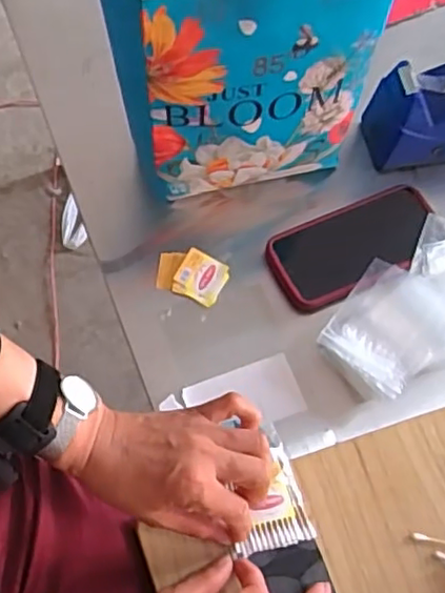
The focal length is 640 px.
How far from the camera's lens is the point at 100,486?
44.1 cm

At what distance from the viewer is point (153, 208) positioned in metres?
0.70

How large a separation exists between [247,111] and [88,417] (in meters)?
0.31

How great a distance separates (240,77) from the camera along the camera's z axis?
552 mm

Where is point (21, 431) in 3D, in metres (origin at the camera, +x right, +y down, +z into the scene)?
(-0.137, 0.092, 0.415)

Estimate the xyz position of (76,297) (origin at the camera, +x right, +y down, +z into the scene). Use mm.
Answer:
(-275, 2, 1164)

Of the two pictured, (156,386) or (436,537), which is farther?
(156,386)

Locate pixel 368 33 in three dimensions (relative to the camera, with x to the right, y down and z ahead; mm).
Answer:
(113, -212, 559)

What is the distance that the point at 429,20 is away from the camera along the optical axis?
0.84 meters

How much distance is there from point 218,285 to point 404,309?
0.17 meters

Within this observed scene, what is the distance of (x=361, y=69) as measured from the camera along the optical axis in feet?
1.96

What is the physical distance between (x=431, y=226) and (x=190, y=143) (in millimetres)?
252

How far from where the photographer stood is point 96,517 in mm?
498

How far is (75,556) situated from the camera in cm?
48.1

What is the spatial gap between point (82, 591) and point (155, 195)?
0.40 metres

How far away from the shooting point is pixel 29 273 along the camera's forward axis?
1.17 m

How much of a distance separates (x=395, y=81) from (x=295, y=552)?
45.6cm

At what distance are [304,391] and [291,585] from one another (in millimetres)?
185

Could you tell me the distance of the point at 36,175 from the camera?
126.7 centimetres

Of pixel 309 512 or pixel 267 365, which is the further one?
pixel 267 365
